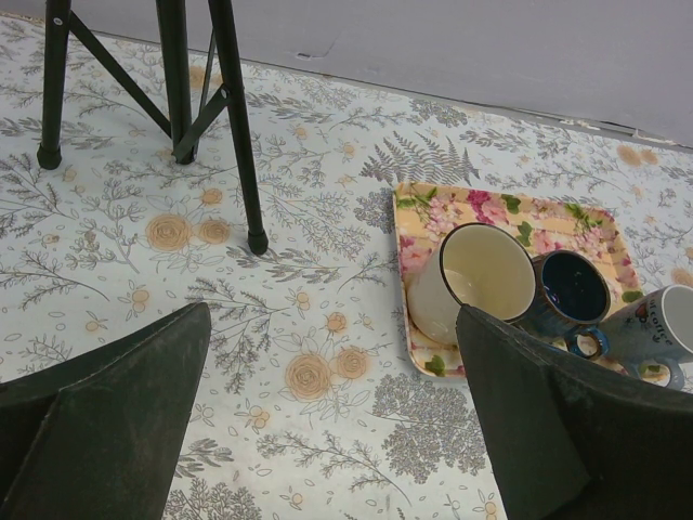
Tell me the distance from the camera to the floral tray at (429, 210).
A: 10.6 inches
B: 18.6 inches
B
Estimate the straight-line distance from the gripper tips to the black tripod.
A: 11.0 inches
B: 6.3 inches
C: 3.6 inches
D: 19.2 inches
A
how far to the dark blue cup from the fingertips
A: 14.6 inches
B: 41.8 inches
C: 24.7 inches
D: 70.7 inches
A
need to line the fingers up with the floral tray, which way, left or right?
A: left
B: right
B
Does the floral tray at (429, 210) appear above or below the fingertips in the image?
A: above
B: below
A
